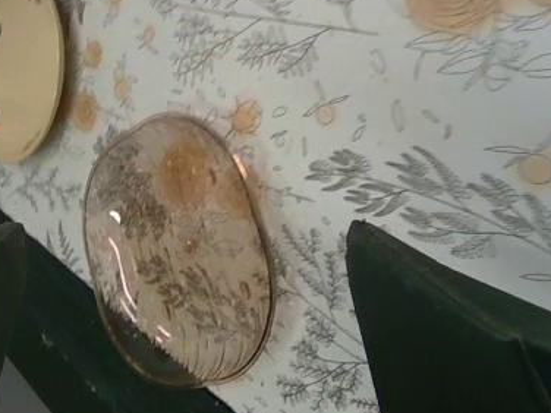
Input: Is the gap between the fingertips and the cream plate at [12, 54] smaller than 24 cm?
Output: no
